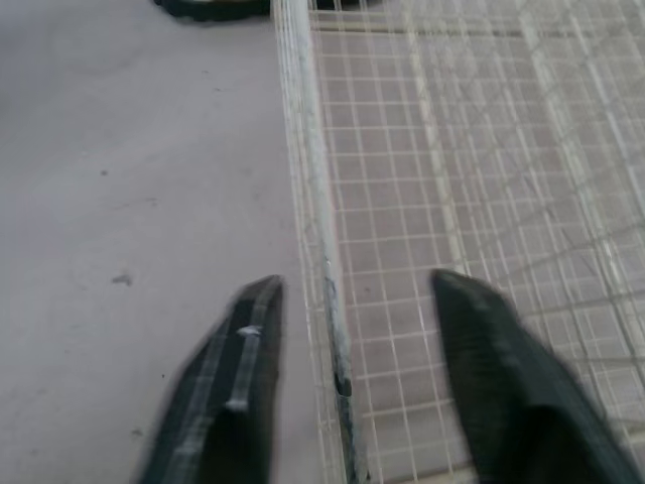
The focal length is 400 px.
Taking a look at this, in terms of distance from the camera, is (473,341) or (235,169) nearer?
(473,341)

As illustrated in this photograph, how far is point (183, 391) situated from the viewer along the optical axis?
63 millimetres

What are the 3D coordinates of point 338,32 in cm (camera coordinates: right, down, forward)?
(0.9, -12.0, 22.4)

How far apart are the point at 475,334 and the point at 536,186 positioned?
17.1 centimetres

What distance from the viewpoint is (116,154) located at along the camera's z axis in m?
0.188

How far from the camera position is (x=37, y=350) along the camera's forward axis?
0.161m

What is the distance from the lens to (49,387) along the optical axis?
15.8cm

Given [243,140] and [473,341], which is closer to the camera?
[473,341]

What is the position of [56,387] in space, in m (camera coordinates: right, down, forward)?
(-0.107, 0.058, 0.158)

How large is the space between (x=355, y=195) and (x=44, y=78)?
0.163 meters

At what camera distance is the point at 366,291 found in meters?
0.186

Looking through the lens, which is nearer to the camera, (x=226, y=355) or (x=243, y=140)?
(x=226, y=355)

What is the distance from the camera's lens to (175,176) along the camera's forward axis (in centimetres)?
18.9

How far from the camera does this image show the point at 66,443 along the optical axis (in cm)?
15.4

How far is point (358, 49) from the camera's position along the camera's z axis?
224mm

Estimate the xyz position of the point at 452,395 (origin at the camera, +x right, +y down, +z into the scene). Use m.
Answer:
(0.027, 0.032, 0.083)

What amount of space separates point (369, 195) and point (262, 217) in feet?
0.179

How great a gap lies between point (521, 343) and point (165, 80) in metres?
0.203

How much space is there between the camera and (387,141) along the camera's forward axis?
0.209 m

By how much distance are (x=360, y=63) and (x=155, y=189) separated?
130 millimetres

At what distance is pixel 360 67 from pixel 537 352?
0.196 meters
